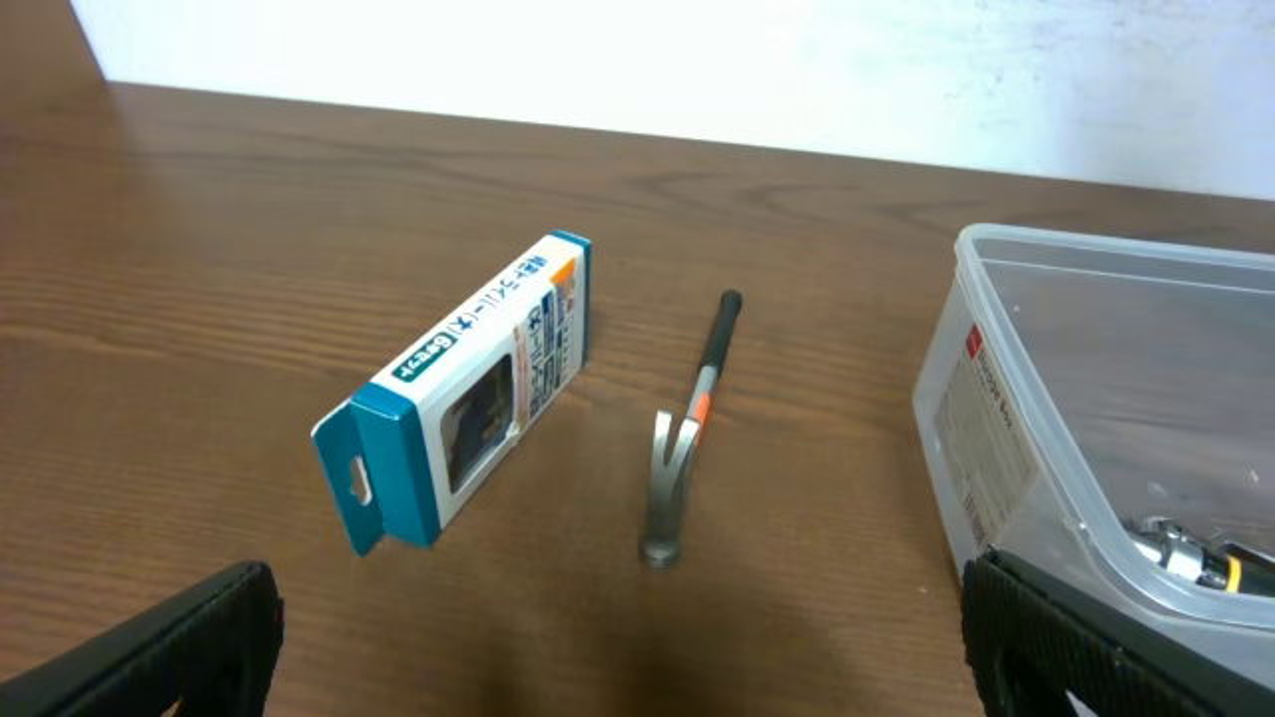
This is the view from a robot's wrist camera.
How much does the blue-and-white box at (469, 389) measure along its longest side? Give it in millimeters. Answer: 144 mm
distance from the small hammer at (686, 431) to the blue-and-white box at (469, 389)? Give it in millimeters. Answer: 83 mm
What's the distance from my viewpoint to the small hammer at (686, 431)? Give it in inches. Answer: 9.4 in
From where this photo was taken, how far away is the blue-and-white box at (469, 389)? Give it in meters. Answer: 0.244 m
